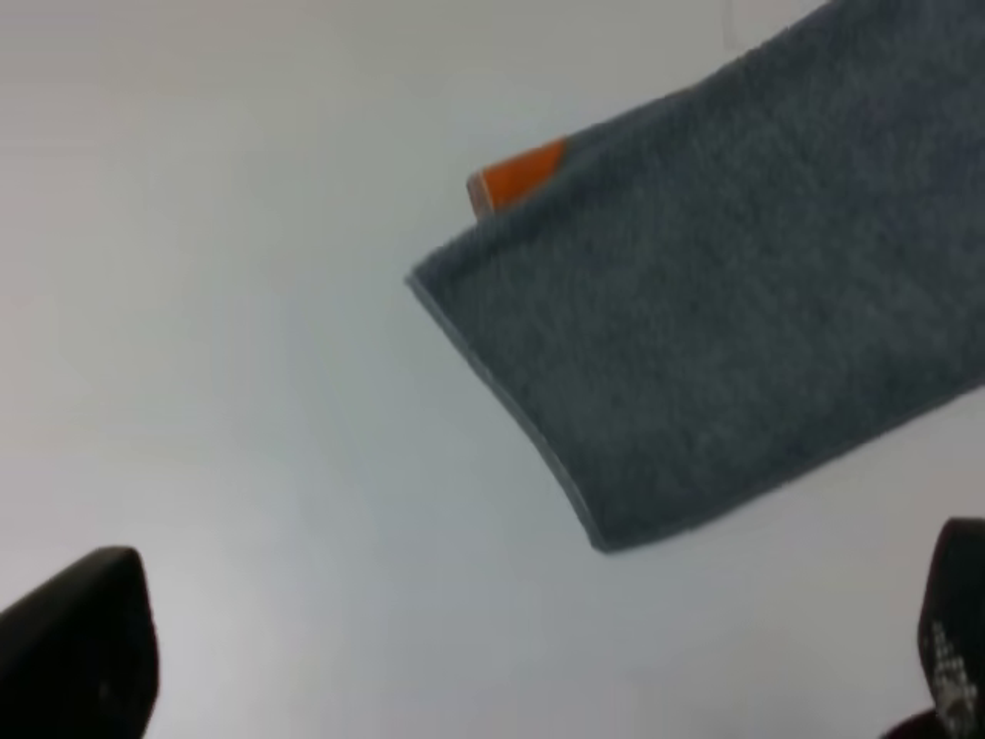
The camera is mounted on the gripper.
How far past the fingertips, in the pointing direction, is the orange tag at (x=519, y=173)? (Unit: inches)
Roughly 10.8 inches ahead of the tips.

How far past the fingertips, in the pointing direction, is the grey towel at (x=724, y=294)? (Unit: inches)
Roughly 9.5 inches ahead of the tips.

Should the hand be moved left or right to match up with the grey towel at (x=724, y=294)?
My answer: right.

